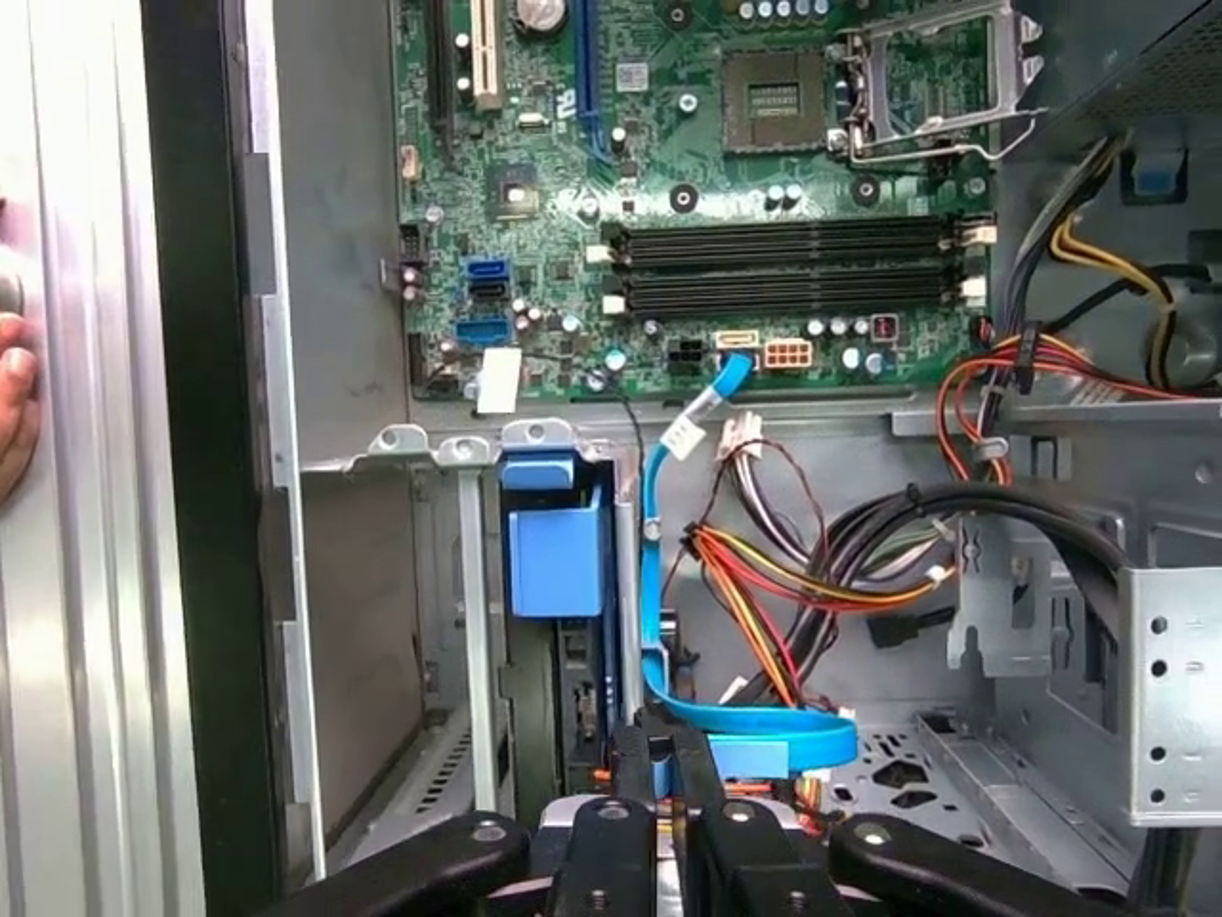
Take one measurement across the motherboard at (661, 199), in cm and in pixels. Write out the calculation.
Physical size ≈ 24.4 cm
Opposite edges: (401, 199), (990, 199)
Size in the image = 990 - 401 = 589 px
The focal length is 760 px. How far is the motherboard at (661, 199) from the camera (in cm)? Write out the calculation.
Distance = focal length * physical size / size in the image = 760 * 24.4 / 589 = 31.5 cm
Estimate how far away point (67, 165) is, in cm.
34.9
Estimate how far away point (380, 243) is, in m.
0.303
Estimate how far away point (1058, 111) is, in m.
0.270
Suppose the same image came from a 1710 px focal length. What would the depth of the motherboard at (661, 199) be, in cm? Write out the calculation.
Distance = focal length * physical size / size in the image = 1710 * 24.4 / 589 = 70.8 cm
